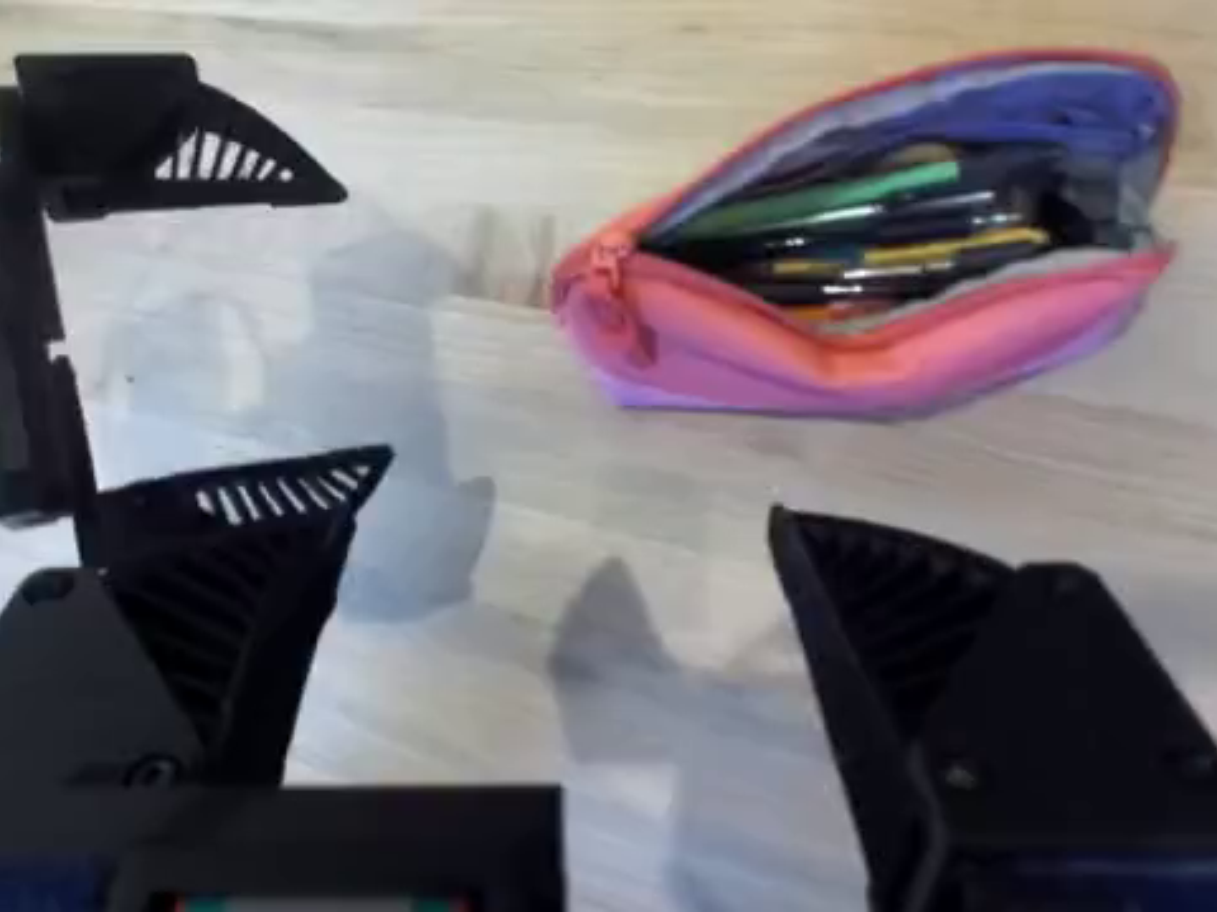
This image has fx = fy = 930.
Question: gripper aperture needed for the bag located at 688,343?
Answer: 11.5 centimeters

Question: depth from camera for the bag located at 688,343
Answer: 34.6 centimeters

